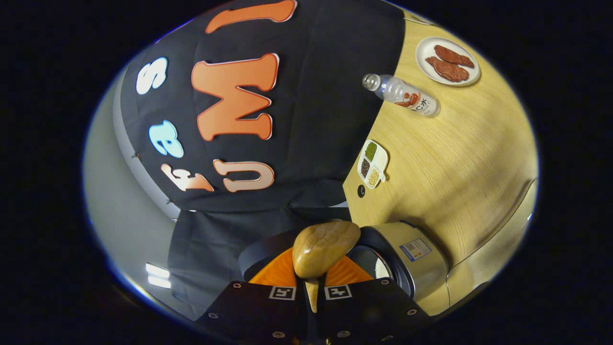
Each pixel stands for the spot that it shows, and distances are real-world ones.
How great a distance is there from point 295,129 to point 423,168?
1.508ft

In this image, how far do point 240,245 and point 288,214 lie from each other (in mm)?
438

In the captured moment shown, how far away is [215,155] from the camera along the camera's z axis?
601 millimetres

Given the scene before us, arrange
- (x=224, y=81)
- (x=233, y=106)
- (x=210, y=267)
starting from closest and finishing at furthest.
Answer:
(x=224, y=81)
(x=233, y=106)
(x=210, y=267)

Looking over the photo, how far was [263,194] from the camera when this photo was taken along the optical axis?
2.942 feet

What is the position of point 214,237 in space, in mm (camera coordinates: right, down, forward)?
(-682, 510, 894)

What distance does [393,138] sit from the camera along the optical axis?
432mm

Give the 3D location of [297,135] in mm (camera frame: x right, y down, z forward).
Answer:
(-38, -181, 587)

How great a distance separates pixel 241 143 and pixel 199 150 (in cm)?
21.7

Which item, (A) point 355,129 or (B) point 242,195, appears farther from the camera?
(B) point 242,195

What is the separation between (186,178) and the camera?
677 mm

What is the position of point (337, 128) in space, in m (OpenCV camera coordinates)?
(0.120, -0.216, 0.578)

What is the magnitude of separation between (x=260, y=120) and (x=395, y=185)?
52.3 cm

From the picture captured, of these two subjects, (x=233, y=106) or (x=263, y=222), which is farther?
(x=263, y=222)

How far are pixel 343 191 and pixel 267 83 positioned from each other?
862mm

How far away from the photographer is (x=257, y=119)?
49.5 cm

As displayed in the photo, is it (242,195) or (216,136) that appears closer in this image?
(216,136)

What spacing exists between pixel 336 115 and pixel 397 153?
0.266 m

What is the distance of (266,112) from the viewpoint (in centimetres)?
48.2

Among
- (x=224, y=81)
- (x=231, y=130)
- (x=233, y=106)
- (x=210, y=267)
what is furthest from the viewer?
(x=210, y=267)

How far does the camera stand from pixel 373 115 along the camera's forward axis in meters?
0.537

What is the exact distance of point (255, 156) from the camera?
64.8cm

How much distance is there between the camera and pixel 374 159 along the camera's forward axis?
529 millimetres
